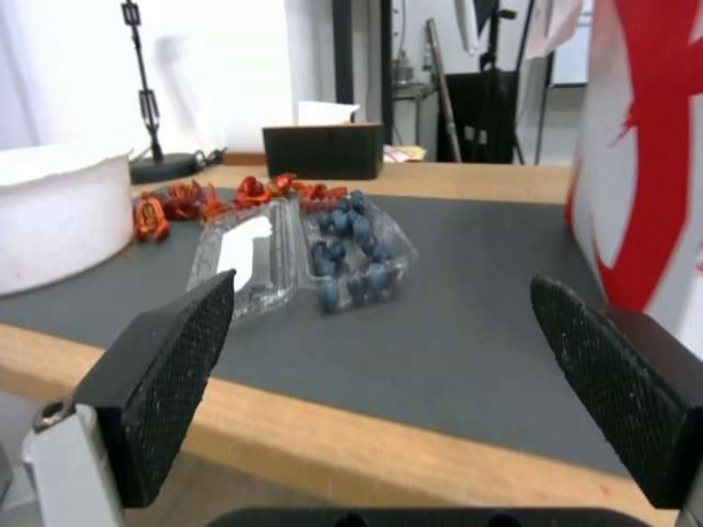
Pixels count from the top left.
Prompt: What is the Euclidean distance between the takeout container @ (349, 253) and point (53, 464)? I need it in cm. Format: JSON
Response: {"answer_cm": 32.6}

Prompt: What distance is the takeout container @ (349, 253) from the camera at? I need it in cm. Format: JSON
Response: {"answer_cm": 38.0}

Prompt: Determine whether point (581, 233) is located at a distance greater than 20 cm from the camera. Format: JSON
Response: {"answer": true}

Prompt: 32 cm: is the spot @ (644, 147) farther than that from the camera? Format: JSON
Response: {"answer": false}

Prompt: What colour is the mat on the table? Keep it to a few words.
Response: Dark grey

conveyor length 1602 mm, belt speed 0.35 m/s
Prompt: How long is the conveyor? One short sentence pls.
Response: The conveyor is 1602 mm long.

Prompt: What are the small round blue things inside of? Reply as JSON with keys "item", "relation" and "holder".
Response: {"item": "small round blue things", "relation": "in", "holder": "clear plastic clamshell"}

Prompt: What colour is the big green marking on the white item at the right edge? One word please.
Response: Red

